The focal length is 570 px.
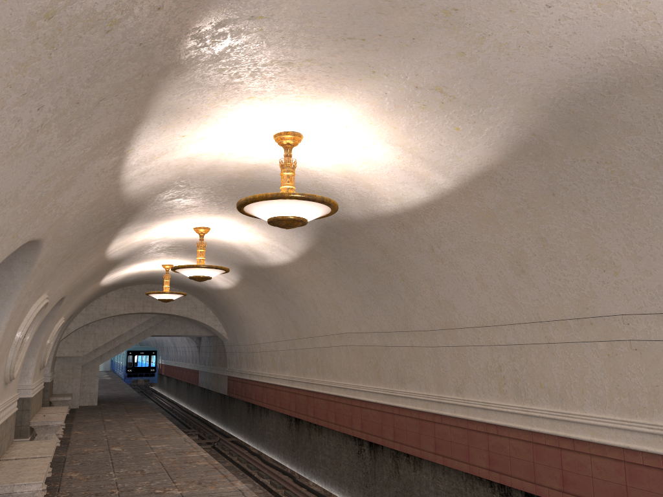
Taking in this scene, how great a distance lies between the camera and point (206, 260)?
1346cm

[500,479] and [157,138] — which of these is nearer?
[157,138]

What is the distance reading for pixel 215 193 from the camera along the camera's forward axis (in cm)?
785

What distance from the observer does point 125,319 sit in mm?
19266

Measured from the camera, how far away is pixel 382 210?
7.18 meters

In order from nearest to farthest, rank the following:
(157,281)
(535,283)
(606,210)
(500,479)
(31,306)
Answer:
(606,210) → (535,283) → (500,479) → (31,306) → (157,281)

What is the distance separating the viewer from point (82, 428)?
14124 millimetres

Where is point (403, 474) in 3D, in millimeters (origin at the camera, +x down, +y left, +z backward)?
(3568, -1138, -9053)

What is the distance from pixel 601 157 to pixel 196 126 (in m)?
3.34

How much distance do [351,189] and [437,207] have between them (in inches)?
45.3

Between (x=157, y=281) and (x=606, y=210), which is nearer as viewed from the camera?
(x=606, y=210)

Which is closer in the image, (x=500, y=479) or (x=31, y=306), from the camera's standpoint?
(x=500, y=479)

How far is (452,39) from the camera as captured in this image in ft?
13.0

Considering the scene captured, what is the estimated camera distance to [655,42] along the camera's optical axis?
3.50 m

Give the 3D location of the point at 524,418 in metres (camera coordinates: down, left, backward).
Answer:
(1.92, -2.18, -6.48)

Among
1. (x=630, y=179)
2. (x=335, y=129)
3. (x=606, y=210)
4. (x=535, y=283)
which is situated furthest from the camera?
(x=535, y=283)

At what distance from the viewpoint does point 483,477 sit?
280 inches

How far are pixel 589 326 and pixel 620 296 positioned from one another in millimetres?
532

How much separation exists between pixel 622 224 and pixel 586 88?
1346 mm

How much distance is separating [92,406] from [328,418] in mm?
11317

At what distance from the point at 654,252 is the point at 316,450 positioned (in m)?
9.38

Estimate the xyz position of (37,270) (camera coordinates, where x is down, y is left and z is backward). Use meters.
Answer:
(0.23, 3.08, -6.03)

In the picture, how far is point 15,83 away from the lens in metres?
2.39
